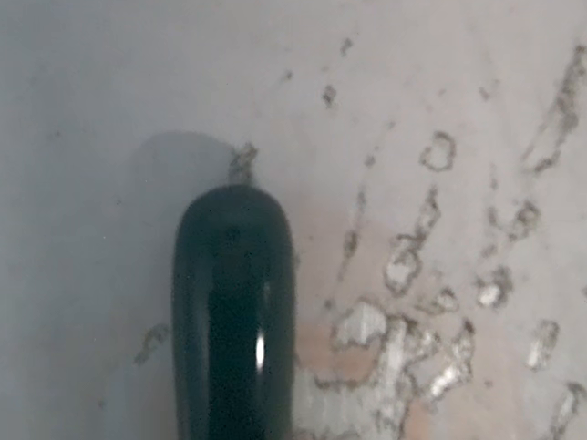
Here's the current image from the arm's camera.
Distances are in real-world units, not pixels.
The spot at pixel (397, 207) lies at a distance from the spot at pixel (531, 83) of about two centimetres.
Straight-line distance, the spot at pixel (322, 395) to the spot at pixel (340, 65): five centimetres.
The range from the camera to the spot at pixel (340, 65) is eight centimetres.
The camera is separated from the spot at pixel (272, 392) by eight centimetres.
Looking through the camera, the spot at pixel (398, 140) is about eight centimetres away.
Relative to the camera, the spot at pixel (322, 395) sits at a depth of nine centimetres.
